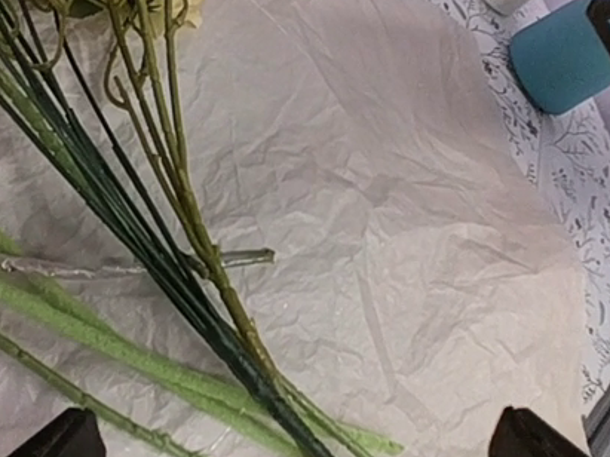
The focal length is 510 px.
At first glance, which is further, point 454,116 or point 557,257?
point 454,116

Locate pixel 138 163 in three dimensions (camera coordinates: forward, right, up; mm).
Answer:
(205, -70, 27)

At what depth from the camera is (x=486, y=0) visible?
48.1 cm

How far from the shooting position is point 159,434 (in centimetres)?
17.6

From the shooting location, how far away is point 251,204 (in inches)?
8.93

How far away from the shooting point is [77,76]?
196mm

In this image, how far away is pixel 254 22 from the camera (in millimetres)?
271

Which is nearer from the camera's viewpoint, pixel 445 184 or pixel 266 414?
pixel 266 414

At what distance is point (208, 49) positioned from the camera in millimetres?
247

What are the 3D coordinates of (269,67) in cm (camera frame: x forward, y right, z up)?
(26.7, -1.9, 8.8)

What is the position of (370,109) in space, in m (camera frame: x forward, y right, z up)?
(0.304, 0.041, 0.073)

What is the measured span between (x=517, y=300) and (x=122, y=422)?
236 millimetres

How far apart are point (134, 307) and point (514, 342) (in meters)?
0.223

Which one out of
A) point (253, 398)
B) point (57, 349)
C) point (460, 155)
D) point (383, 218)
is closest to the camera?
point (57, 349)

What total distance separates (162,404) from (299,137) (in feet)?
0.486

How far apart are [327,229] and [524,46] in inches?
13.46

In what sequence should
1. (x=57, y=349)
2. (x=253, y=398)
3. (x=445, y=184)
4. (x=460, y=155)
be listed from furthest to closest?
(x=460, y=155)
(x=445, y=184)
(x=253, y=398)
(x=57, y=349)

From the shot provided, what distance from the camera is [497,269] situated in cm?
29.6

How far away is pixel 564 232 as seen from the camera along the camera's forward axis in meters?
0.343

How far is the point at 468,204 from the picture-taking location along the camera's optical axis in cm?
31.7

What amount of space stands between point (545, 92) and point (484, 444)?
13.50 inches

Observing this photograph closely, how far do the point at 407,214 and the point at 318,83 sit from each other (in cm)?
9.0

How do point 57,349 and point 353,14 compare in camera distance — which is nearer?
point 57,349
